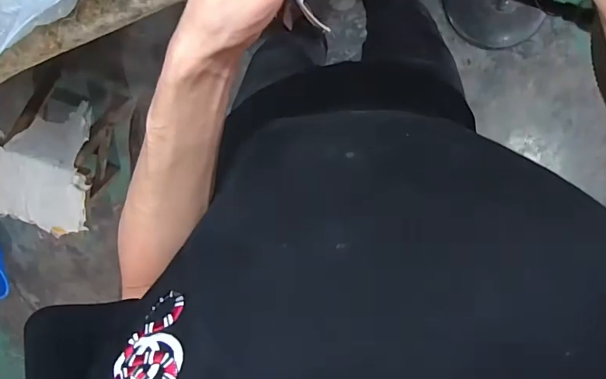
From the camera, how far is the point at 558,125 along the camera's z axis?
1603 millimetres

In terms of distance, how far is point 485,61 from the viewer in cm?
143.4

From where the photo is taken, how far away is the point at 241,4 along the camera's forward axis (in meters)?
0.246

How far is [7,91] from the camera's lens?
138.2 centimetres

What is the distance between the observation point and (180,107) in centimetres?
30.0

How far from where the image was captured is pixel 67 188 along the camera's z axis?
3.550 ft

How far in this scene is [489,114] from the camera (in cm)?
152.6

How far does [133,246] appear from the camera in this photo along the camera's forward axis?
38.1 centimetres
